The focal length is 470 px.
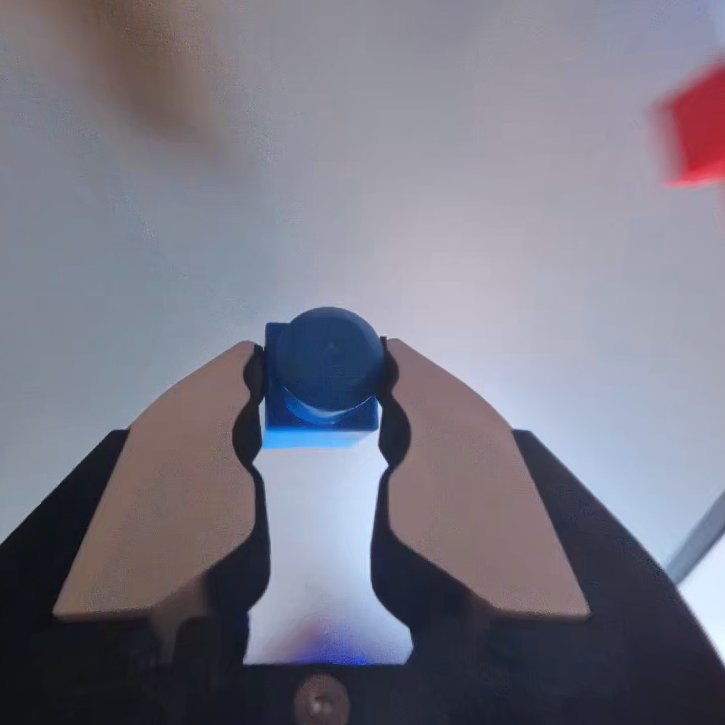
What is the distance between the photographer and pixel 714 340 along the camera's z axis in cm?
26.2

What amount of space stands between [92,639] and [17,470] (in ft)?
0.676

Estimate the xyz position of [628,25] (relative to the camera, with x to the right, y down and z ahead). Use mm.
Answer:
(97, -124, 189)

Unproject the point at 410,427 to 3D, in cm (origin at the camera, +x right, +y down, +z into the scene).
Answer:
(0.9, 1.3, 9.5)

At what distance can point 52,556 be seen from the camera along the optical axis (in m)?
0.064

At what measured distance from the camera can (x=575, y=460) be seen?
0.911ft

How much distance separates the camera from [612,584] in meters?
0.068

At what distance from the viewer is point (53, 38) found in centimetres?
15.1

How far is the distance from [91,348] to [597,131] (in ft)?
0.757

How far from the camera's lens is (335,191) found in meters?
0.192

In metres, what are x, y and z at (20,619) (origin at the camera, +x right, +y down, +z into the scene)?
(-0.045, 0.034, 0.056)

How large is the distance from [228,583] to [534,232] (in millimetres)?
198

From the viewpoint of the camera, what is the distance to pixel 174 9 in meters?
0.156

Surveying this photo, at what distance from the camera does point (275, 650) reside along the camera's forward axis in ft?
0.961

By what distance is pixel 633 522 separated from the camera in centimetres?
30.8
